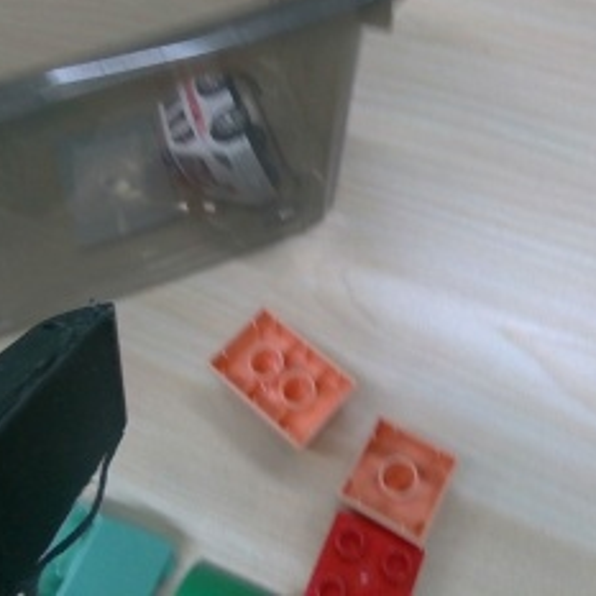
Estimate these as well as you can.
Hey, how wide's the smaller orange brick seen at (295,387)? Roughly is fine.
About 3 centimetres.
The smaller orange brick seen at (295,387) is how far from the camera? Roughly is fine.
That's 21 centimetres.
